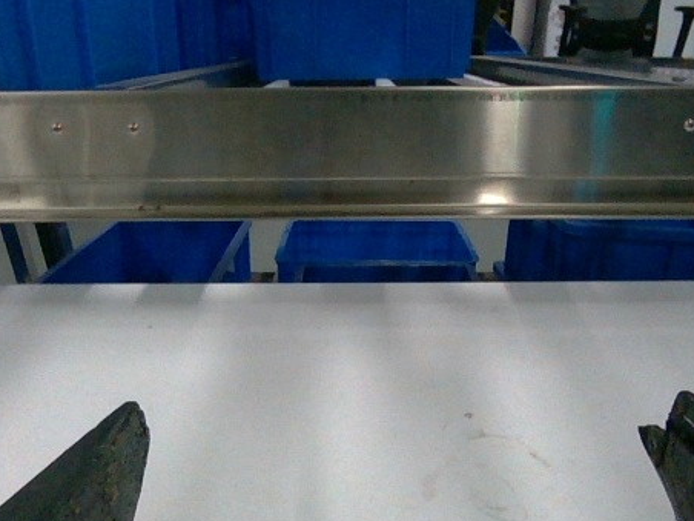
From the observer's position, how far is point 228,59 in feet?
3.284

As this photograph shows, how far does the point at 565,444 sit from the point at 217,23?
2.708 ft

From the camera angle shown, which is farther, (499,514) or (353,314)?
(353,314)

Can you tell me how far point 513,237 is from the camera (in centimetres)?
107.4

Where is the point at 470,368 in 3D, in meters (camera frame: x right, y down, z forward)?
(0.091, 0.079, 0.451)

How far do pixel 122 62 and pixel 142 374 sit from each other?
37.7cm

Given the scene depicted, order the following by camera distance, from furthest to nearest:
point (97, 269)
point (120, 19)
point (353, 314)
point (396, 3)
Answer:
1. point (97, 269)
2. point (396, 3)
3. point (120, 19)
4. point (353, 314)

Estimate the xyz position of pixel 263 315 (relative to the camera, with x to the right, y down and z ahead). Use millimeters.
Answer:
(-69, 47, 517)

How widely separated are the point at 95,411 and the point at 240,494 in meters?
0.131

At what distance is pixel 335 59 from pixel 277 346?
59.0 cm

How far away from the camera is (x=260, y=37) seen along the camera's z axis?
925 millimetres

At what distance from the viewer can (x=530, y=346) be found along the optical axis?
47.5 cm

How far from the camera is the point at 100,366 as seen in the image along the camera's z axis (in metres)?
0.459

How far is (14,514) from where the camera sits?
0.072 metres

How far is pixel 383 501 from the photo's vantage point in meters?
0.343

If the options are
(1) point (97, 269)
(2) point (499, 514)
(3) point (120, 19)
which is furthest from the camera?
(1) point (97, 269)

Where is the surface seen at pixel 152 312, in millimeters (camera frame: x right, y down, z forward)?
(-163, 44, 523)

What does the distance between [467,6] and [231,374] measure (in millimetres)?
701

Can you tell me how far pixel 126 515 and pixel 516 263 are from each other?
1017 mm

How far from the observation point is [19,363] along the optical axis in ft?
1.519

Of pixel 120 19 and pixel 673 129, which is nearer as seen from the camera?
pixel 673 129

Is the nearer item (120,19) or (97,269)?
(120,19)

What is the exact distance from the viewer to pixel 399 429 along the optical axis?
1.295ft
